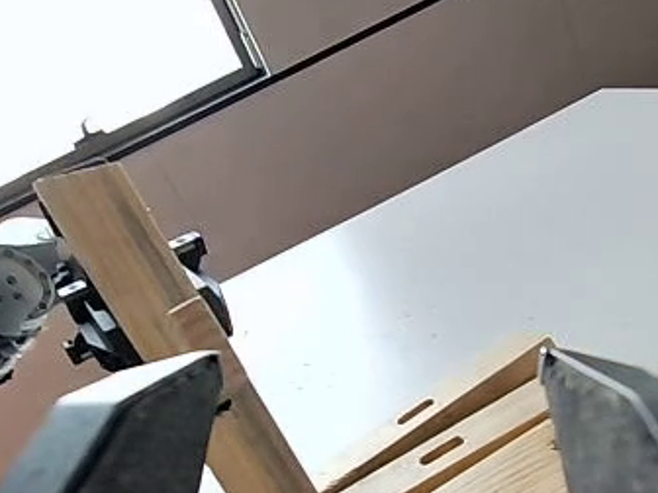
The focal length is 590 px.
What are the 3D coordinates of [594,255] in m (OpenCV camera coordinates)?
(0.225, 0.006, 0.487)

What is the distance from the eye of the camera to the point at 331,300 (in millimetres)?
679

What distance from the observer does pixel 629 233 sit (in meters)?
0.49

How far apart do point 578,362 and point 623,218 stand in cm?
49.5

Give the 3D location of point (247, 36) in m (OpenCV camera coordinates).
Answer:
(-0.167, -0.445, 1.396)

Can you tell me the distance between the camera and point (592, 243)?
50.7 cm

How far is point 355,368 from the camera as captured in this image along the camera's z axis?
0.52 m

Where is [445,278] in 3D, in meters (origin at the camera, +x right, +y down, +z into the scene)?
(0.116, 0.032, 0.588)

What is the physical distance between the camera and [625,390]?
6.9 cm

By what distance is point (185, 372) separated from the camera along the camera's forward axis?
9.2 centimetres

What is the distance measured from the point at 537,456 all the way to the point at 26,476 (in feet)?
0.84

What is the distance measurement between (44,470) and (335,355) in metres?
0.50

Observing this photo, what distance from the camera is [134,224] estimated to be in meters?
0.21

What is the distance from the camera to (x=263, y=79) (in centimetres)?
136.3

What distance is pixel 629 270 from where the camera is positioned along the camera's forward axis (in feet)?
1.44
